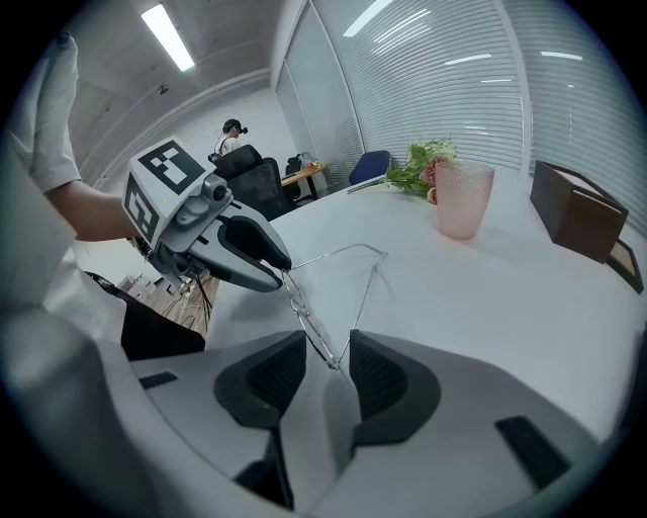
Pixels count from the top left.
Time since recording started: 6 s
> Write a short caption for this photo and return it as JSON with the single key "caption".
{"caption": "Two grippers working with a thin metal frame above a white table"}
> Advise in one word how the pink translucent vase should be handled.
Gently
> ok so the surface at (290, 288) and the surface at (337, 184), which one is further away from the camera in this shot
The more distant is the surface at (337, 184).
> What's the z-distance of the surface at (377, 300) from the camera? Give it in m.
That's 0.157 m.
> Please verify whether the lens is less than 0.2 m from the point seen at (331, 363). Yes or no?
Yes
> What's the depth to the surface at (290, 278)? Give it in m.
Its depth is about 0.227 m.
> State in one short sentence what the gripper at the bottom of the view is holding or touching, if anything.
It is gripping part of a thin, wire-like metal frame that looks like a pair of glasses.
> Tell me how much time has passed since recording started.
6 seconds
